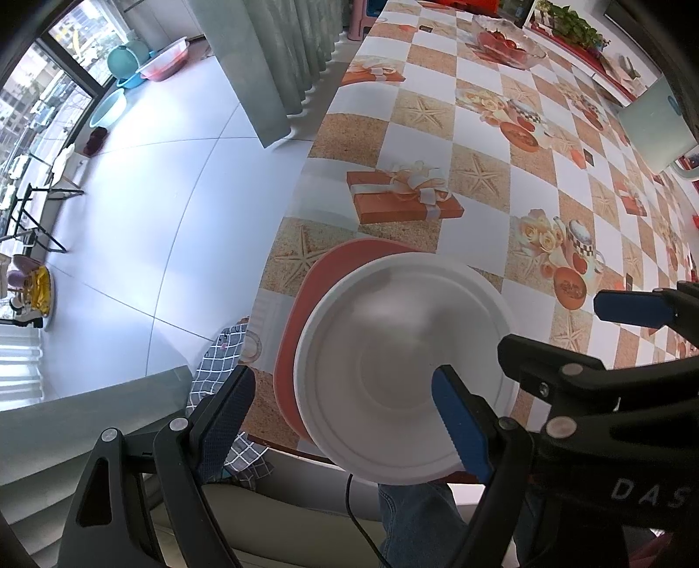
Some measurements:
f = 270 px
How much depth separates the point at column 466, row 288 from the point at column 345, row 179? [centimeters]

Roughly 7.1 cm farther from the camera.

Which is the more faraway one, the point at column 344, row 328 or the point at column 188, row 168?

the point at column 188, row 168

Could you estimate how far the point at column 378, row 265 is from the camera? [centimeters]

Somewhere near 13.9 cm.

